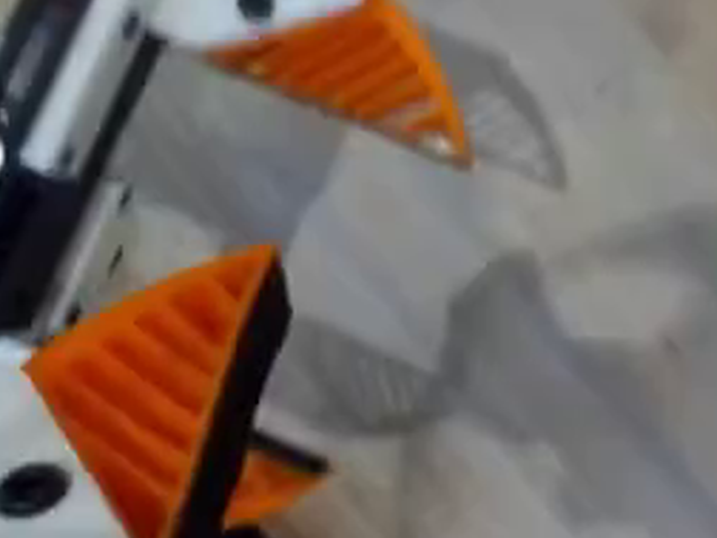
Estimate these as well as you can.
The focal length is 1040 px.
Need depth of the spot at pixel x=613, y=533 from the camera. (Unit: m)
Roughly 0.435 metres

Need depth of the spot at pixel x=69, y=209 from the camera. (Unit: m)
Roughly 0.301 metres

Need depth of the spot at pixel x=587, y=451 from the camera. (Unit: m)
Roughly 0.436 metres

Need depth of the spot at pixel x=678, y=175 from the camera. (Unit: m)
Roughly 0.418 metres

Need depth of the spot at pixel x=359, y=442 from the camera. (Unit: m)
Roughly 0.465 metres

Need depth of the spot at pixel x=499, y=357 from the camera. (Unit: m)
Roughly 0.445 metres

